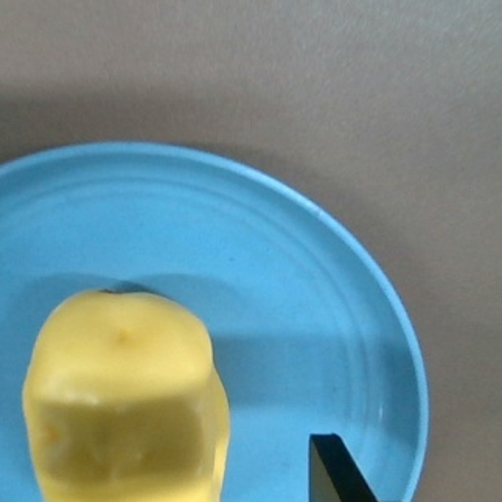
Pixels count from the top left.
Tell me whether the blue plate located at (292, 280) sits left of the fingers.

No

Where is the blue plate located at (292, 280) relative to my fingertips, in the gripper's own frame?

The gripper should go 0.053 m to the right, 0.038 m up and 0.051 m forward.

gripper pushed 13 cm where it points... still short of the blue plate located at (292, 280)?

No

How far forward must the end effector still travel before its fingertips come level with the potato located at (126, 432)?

Around 0.016 m to go.

